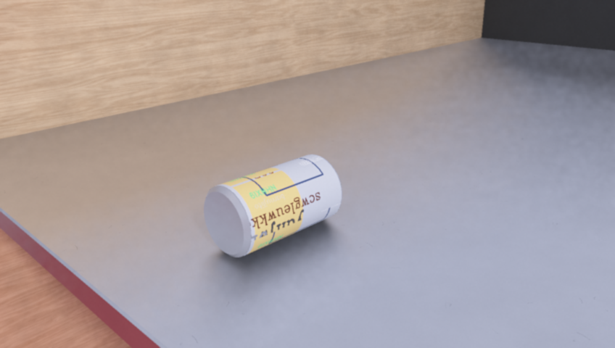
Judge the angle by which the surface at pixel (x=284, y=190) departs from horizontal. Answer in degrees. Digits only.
47

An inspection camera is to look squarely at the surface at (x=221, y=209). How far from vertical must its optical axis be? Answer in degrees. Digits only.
90

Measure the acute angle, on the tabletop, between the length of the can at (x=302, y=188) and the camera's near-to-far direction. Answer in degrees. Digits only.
46

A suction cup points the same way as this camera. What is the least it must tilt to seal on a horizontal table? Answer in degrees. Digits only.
69

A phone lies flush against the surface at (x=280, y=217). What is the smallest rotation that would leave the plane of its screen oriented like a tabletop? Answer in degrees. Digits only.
83

